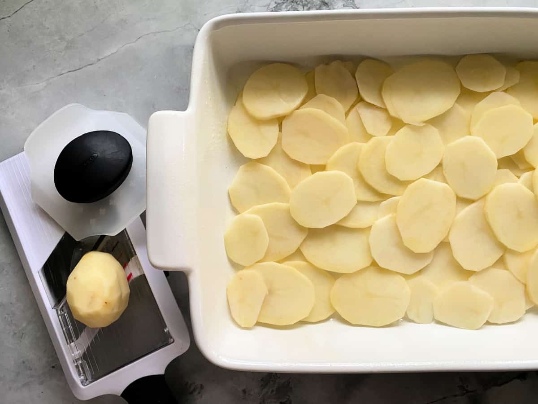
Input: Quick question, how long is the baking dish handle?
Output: 10.3 centimeters.
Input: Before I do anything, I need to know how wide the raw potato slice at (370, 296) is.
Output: 4.3 centimeters.
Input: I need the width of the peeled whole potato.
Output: 4.6 centimeters.
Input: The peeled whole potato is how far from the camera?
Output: 48.1 centimeters.
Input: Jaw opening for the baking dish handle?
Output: 3.0 centimeters.
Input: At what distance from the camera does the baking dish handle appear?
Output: 42.9 centimeters.
